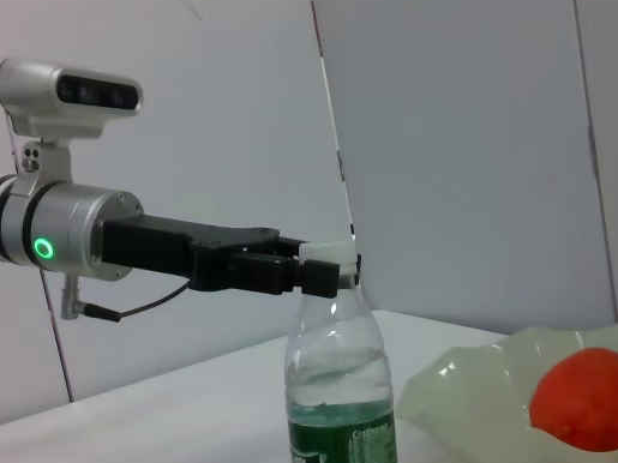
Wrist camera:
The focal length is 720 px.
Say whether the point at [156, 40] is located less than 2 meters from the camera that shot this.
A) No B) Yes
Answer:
B
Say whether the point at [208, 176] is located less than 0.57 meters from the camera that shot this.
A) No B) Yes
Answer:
A
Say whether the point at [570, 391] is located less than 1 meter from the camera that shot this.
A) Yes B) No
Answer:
A
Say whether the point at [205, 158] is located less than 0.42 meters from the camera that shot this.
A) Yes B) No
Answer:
B
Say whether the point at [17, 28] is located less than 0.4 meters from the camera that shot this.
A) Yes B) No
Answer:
B
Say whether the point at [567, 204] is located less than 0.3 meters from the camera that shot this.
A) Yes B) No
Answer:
B
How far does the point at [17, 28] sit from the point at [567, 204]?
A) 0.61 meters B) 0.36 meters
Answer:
A
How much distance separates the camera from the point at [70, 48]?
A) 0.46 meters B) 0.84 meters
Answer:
B
